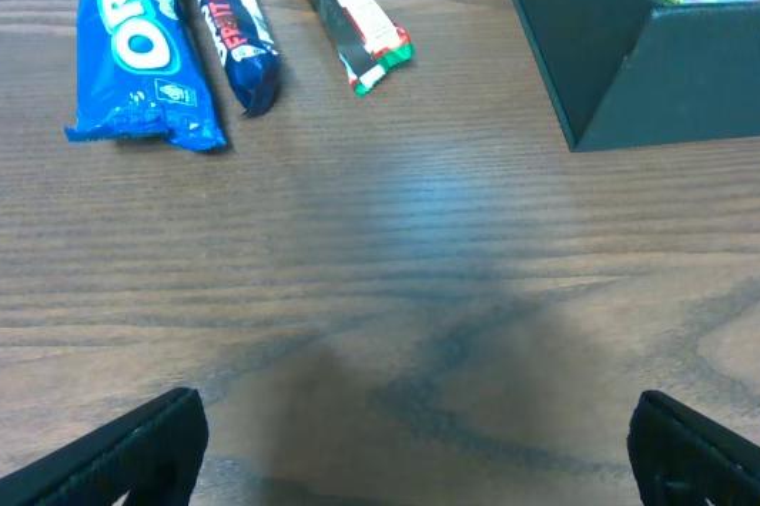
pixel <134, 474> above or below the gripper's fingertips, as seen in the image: below
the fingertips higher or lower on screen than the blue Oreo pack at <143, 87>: lower
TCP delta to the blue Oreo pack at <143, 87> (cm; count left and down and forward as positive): (11.5, -4.8, 13.5)
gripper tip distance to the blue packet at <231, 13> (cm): 21.2
